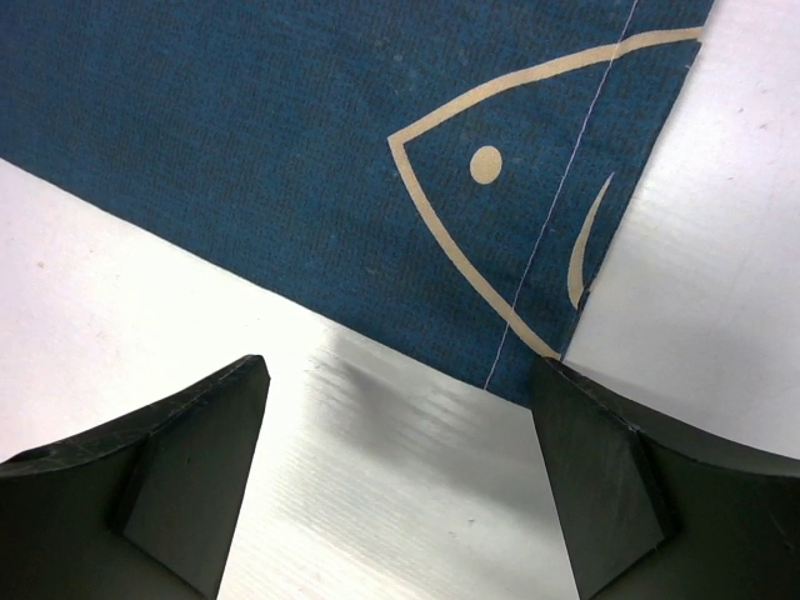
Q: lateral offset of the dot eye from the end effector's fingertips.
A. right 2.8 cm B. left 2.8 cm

A.

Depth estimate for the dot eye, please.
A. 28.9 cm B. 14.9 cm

B.

